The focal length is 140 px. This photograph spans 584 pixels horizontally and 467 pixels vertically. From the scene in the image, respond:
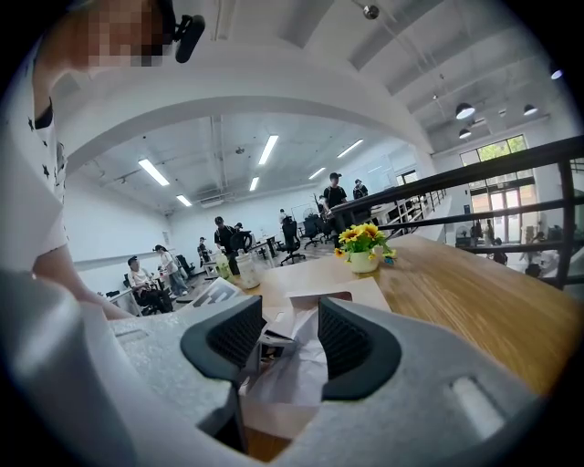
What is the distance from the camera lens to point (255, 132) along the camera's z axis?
9.821 feet

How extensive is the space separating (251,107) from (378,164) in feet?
16.145

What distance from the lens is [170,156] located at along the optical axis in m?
2.420

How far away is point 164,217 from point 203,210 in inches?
71.42

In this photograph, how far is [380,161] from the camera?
4.140 metres

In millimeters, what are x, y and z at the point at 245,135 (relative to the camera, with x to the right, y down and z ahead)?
(-1128, -2421, 2980)

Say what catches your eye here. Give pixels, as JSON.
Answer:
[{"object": "paper", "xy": [300, 369]}]

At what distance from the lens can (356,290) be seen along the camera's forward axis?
0.908ft

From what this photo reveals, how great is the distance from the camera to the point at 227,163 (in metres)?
3.856

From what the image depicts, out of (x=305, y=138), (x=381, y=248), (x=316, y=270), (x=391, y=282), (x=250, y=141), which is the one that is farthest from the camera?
(x=305, y=138)

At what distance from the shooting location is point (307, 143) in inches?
164.35

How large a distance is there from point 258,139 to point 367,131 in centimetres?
352.4

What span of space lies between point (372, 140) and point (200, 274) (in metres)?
8.549

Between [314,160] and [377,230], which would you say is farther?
[314,160]

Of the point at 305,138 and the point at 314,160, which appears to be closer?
the point at 305,138

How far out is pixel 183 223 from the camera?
16.578 feet

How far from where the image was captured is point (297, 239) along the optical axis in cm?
329.6

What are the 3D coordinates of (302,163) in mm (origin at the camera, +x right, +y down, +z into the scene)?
(472, -2779, 5304)
